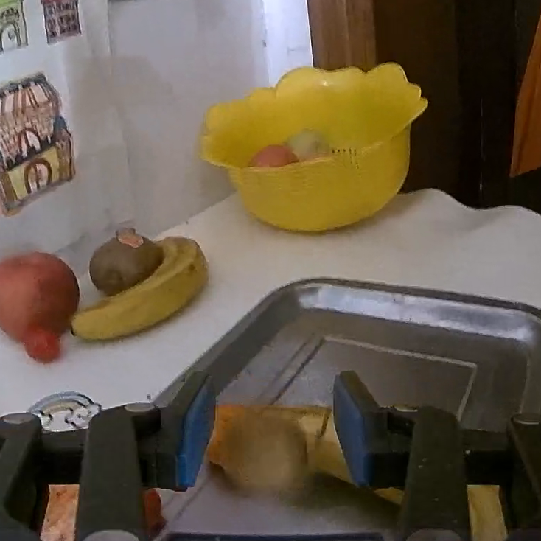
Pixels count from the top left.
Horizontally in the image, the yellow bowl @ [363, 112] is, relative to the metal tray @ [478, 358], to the left.
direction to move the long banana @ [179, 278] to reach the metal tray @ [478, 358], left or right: right
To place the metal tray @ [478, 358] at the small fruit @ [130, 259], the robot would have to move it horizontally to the left in the image.
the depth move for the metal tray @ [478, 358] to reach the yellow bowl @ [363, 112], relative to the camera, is farther
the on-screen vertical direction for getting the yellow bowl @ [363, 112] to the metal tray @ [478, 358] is down
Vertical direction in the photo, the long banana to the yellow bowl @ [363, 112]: up.
